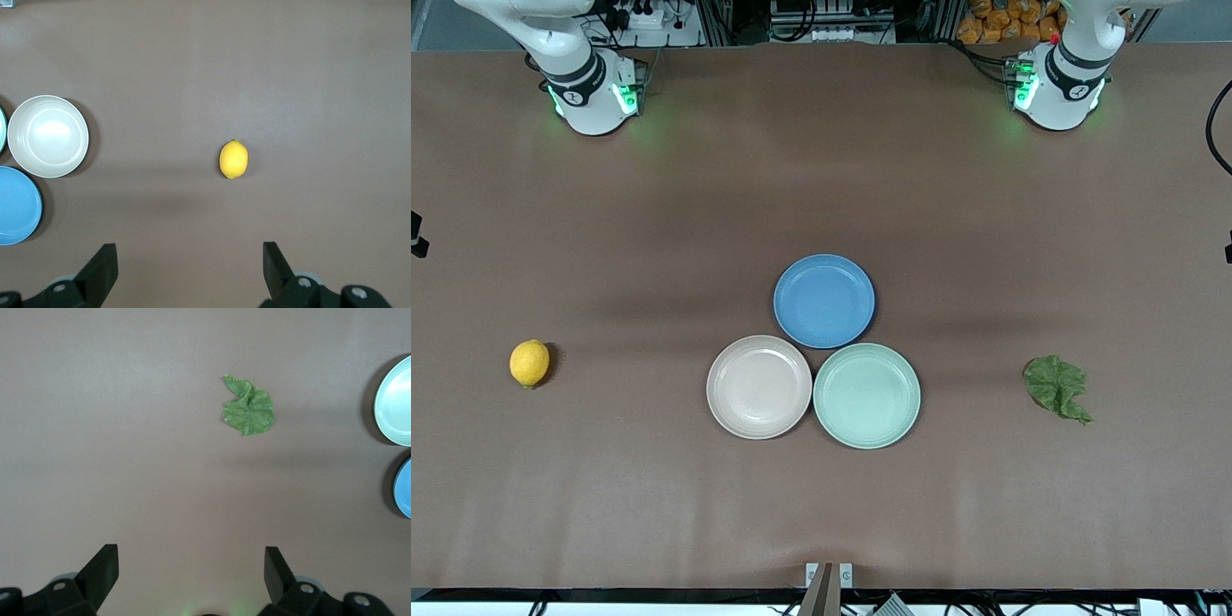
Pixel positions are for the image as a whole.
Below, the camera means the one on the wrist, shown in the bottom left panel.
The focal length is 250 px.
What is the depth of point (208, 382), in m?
0.546
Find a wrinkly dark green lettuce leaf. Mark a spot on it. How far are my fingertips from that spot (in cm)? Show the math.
Where the fingertips would meet: at (191, 558), depth ~ 16.4 cm
Wrinkly dark green lettuce leaf: at (249, 408), depth ~ 55.0 cm
Forward = object depth - fingertip depth = 55.0 - 16.4 = 38.6 cm
Right of the fingertips ~ 10.3 cm
Down from the fingertips ~ -18.7 cm
Total distance = sqrt(forward**2 + right**2 + down**2) = sqrt(38.6**2 + 10.3**2 + (-18.7)**2) = 44.1 cm
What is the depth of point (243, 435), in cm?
57.4
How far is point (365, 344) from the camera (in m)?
0.517
